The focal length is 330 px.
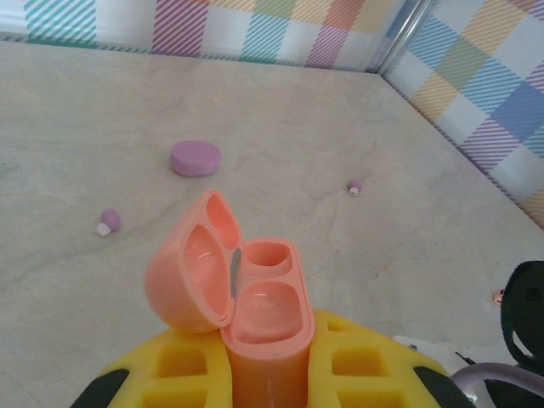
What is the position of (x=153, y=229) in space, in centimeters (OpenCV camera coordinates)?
(-11.3, 2.5, 33.3)

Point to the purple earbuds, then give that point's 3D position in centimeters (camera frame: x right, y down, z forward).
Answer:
(107, 221), at (-14.8, 1.5, 30.8)

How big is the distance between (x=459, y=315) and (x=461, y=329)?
0.059 feet

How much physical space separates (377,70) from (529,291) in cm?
84.6

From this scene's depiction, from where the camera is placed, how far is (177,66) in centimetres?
54.8

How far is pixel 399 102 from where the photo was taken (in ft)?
2.591

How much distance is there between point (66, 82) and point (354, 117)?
484mm

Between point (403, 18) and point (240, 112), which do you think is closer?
point (240, 112)

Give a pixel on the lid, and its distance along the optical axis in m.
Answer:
(189,274), 0.065 m

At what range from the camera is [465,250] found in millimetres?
494

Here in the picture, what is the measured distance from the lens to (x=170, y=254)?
65 mm

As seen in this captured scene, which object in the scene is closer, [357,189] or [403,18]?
[357,189]

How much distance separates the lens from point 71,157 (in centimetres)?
35.4

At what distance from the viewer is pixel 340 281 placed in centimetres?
37.3

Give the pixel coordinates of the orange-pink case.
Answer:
[265, 310]

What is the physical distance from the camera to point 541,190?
2.166 ft

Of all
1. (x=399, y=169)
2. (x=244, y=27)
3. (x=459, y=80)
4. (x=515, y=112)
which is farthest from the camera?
(x=459, y=80)

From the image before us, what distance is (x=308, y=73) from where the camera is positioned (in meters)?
0.714

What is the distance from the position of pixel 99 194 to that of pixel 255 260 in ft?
0.924

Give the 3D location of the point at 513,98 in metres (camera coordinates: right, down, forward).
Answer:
(0.506, -0.220, 0.677)
